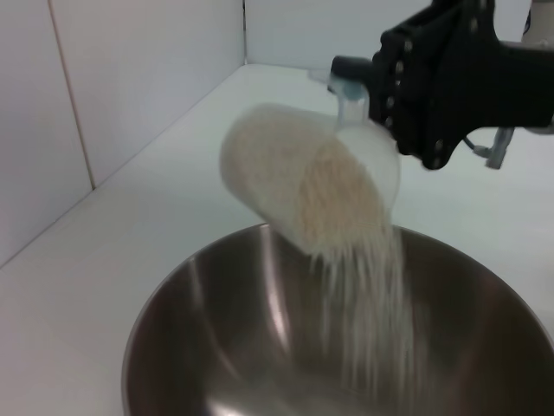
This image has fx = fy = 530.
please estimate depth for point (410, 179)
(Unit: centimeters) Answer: 56.5
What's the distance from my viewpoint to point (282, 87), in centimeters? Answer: 77.1
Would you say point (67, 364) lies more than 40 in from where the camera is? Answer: no
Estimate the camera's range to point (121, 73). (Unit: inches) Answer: 21.8
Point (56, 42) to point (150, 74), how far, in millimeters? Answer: 152
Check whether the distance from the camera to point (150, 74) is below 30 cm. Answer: no
